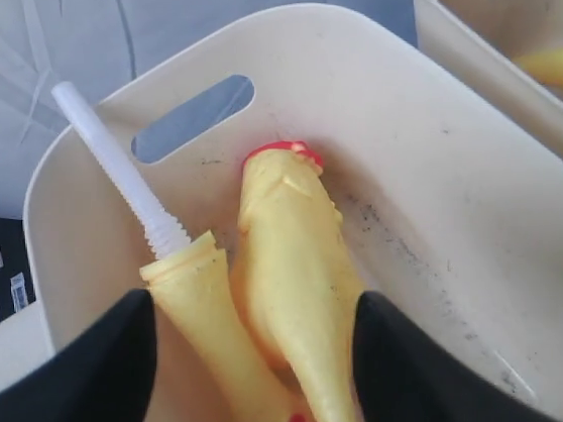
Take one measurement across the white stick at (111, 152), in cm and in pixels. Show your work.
Actual size ≈ 9.6 cm
Endpoints: (66, 82), (175, 250)
Size in pixels = √((175 − 66)² + (250 − 82)²) = 200 px
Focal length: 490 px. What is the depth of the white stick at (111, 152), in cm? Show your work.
Depth = focal length × actual size / size in pixels = 490 × 9.6 / 200 = 23.5 cm
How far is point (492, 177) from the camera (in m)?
0.197
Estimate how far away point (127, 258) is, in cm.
26.8
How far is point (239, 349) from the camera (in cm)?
22.8
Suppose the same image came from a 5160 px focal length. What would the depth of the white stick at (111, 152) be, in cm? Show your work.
Depth = focal length × actual size / size in pixels = 5160 × 9.6 / 200 = 247.7 cm
